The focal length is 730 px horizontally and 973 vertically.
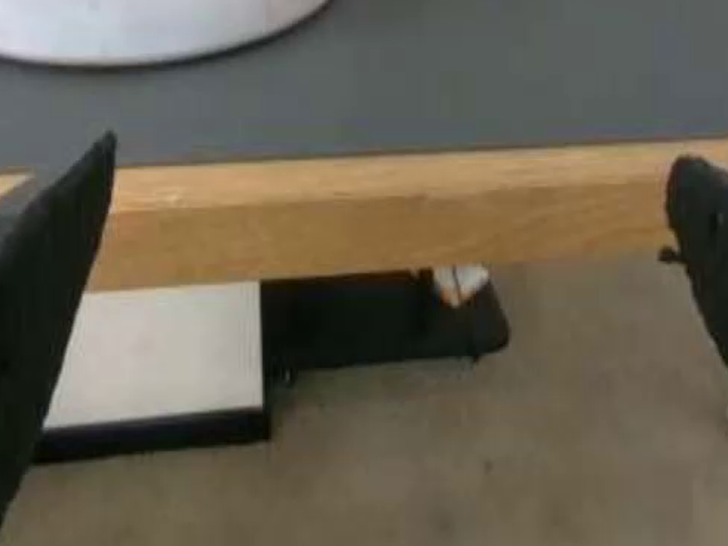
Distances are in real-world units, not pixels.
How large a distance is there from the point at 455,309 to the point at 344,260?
117.6 cm

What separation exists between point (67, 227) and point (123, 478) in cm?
111.1

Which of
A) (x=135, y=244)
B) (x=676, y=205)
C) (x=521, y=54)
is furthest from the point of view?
(x=521, y=54)

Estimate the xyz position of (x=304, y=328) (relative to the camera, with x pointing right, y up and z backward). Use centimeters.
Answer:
(-11.0, -7.5, -133.2)

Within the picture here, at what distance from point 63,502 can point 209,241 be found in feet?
3.33

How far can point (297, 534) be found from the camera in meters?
1.10

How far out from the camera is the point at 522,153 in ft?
0.81

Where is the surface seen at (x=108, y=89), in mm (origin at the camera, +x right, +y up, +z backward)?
(-92, 49, -253)

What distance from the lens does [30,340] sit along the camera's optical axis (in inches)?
3.85

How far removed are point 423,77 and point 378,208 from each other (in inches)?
2.40

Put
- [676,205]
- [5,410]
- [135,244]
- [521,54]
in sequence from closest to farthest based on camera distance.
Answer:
[5,410] → [676,205] → [135,244] → [521,54]

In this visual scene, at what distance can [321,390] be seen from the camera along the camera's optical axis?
128.1cm

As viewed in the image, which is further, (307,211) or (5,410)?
(307,211)

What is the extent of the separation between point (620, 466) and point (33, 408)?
123.0 centimetres

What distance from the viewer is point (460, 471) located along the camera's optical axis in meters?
1.20

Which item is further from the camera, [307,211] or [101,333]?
[101,333]

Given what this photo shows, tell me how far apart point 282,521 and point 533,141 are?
3.076 feet

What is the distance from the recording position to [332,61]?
10.98 inches

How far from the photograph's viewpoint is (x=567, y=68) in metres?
0.29

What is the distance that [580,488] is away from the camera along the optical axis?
1183 millimetres

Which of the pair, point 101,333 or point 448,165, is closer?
point 448,165

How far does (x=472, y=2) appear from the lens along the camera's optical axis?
326mm

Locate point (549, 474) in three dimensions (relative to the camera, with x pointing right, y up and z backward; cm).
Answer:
(29.6, -24.0, -120.1)
